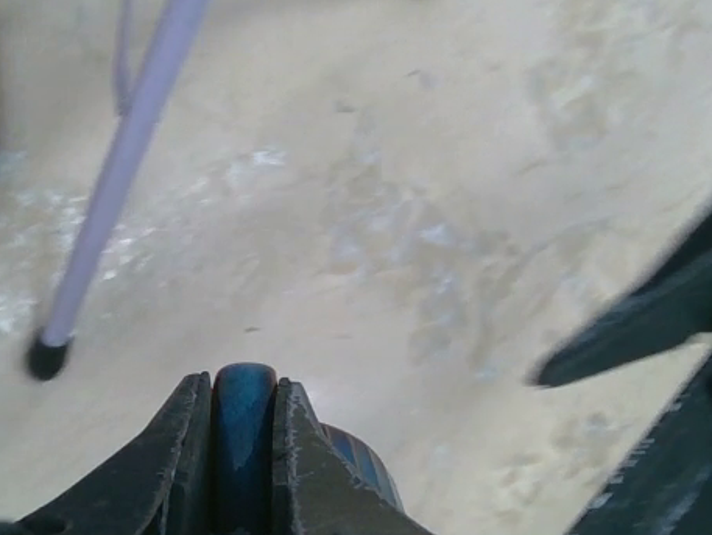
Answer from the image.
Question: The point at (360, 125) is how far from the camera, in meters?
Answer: 0.448 m.

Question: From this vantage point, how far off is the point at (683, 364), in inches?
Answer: 23.5 in.

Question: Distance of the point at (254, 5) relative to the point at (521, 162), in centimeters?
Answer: 23.1 cm.

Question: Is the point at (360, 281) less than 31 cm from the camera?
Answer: Nope.

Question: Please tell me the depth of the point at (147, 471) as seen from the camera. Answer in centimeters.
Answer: 8.6 cm.

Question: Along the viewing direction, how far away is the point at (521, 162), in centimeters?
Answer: 52.2 cm.

